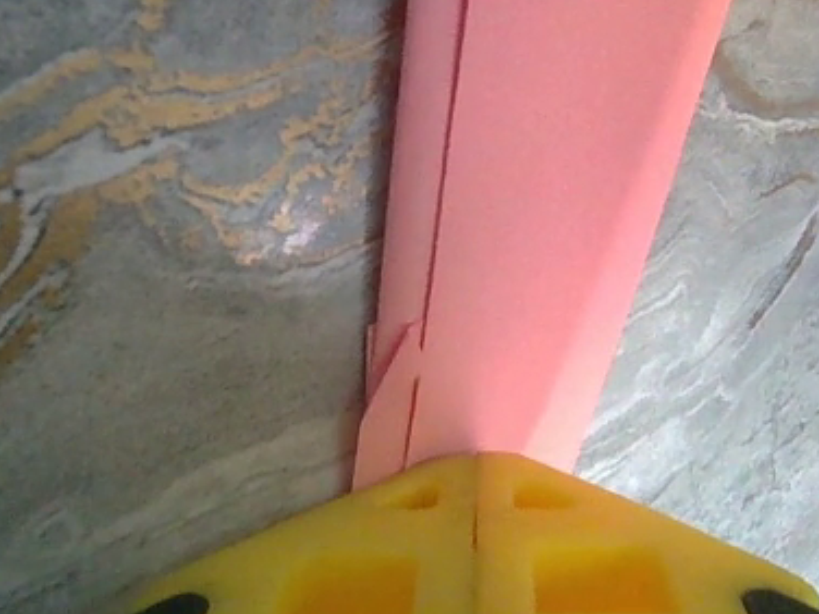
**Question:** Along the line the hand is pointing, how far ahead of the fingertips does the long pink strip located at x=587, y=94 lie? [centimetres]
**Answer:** 1.5 centimetres

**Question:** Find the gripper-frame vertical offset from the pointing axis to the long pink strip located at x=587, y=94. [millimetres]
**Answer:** 42 millimetres up

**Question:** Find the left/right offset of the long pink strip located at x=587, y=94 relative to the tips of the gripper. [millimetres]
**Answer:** 12 millimetres to the right

